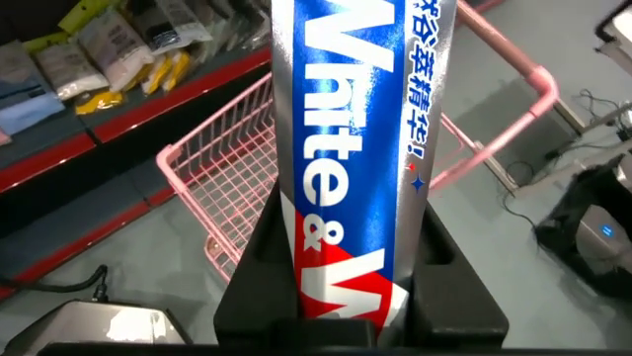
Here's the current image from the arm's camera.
Which of the point at 127,235 or the point at 607,222 is the shorter distance from the camera?
(A) the point at 127,235
(B) the point at 607,222
A
Find the distance between the point at 584,43 and the point at 81,95.
(A) 68.0 centimetres
(B) 278.7 centimetres
(C) 33.6 centimetres
(D) 137.7 centimetres
B
Would you say the point at 25,266 or the point at 81,95 is farther from the camera?
(A) the point at 25,266
(B) the point at 81,95
A
Can you tell me which is farther away, the point at 626,182 or the point at 172,244?
(A) the point at 626,182
(B) the point at 172,244
A
What's the z-distance of the point at 584,43 from the camera?
(A) 294.4 centimetres
(B) 414.0 centimetres
(C) 582.3 centimetres
(D) 209.3 centimetres
D
